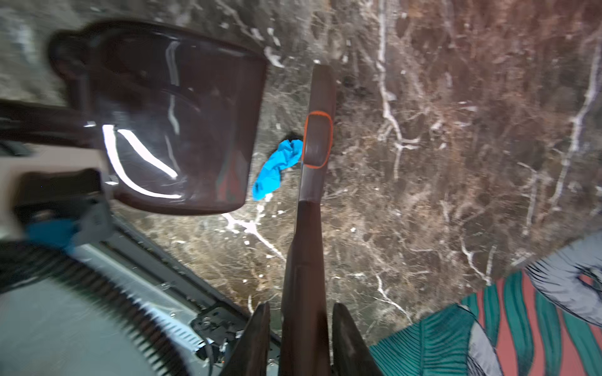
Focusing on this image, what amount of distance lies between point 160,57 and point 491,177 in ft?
1.416

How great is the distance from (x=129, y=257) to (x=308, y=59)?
1.054ft

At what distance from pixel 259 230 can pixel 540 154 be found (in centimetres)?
41.4

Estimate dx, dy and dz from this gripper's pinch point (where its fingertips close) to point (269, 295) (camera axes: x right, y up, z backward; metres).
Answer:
(-0.048, -0.109, -0.265)

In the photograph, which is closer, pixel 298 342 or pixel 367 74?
pixel 298 342

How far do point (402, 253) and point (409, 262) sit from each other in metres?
0.028

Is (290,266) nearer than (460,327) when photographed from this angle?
Yes

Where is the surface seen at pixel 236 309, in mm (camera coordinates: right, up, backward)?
(-106, -183, -363)

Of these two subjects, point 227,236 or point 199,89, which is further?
point 227,236

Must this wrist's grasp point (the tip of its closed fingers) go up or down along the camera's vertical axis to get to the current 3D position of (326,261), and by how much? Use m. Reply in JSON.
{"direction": "down", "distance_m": 0.049}

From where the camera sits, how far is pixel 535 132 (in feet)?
0.935

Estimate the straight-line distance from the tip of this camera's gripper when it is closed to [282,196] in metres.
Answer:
0.189

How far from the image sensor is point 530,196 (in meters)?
0.339

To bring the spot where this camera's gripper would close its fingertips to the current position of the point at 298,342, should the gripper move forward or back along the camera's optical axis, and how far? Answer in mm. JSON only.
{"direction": "back", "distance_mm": 18}

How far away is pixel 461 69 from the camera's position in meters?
0.234

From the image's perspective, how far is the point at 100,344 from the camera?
1.143 ft

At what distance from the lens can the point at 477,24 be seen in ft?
0.709

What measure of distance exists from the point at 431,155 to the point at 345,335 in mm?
279

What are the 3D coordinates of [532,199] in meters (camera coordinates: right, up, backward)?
(0.380, -0.005, -0.343)

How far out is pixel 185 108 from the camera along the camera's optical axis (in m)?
0.208

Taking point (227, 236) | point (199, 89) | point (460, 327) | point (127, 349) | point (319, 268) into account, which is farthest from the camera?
point (460, 327)

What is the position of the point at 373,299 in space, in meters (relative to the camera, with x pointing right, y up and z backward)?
(0.143, -0.187, -0.406)

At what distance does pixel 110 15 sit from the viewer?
174 millimetres

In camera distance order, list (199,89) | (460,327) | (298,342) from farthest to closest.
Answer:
(460,327)
(199,89)
(298,342)

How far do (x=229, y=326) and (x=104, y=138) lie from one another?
1.030ft

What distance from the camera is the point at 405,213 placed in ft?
1.047

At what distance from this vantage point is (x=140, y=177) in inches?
9.05
